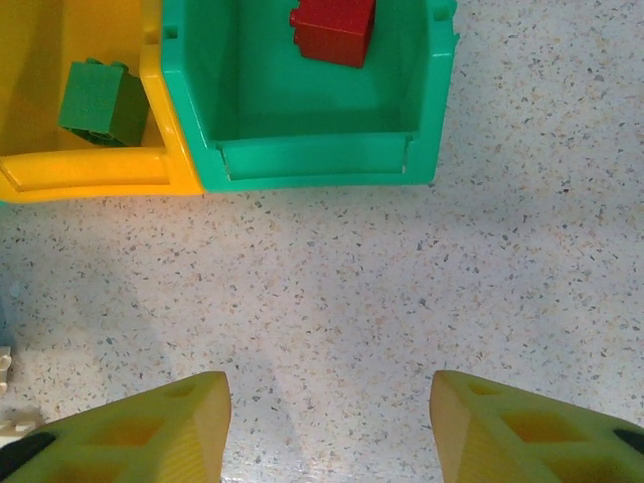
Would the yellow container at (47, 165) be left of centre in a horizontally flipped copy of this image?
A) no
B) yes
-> A) no
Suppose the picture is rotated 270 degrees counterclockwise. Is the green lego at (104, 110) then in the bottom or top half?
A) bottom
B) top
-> B) top
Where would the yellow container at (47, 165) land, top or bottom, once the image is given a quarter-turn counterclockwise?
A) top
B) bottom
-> B) bottom
